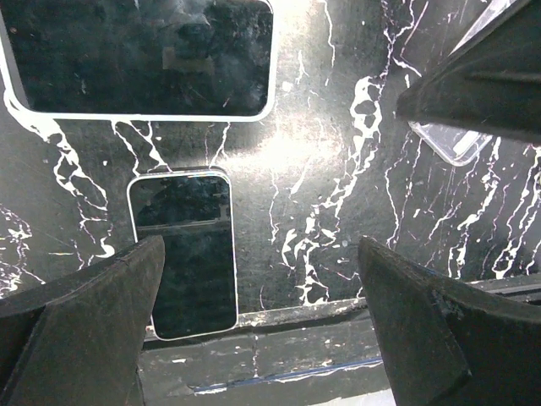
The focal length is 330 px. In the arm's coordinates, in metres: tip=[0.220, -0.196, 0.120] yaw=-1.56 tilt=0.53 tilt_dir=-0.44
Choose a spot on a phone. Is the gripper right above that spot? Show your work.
Phone: at (181, 206)
Spot straight below the gripper: (228, 179)
Gap right in the picture ~ -0.034 m
Gap up in the picture ~ -0.019 m
Picture right, in the arm's axes = (cos(yaw), sin(yaw)) = (cos(-1.56), sin(-1.56)) = (0.011, -1.000)
Picture up, in the arm's axes = (-sin(yaw), cos(yaw)) = (1.000, 0.011)
Move = gap right * picture right + gap up * picture up = -0.034 * (0.011, -1.000) + (-0.019) * (1.000, 0.011) = (-0.019, 0.034) m
Target = tip + move = (0.220, -0.196) + (-0.019, 0.034) = (0.201, -0.162) m
Length of the move = sqrt((-0.019)**2 + 0.034**2) = 0.039 m
Lined up (within 0.02 m)? 0.039 >= 0.02, so no
